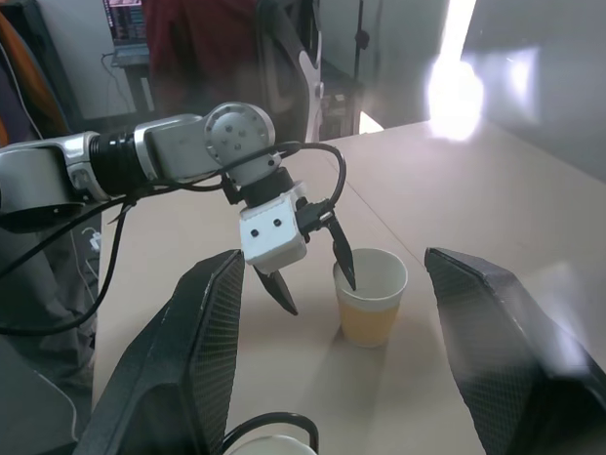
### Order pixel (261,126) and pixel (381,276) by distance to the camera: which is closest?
pixel (261,126)

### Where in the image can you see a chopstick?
This photo doesn't show any chopstick.

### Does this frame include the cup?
yep

